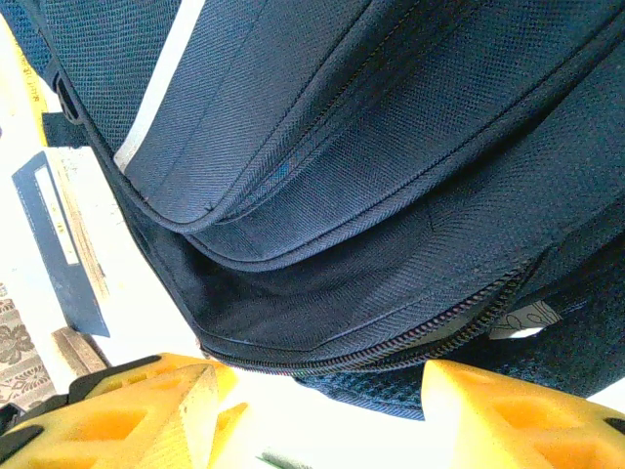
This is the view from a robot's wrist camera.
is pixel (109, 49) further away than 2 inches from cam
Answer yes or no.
Yes.
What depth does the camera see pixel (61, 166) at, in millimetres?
345 millimetres.
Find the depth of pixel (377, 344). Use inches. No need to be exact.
4 inches.
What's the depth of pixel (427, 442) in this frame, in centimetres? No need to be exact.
18 centimetres.
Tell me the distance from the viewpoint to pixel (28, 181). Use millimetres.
384 millimetres.
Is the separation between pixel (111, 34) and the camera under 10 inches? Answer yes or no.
Yes.
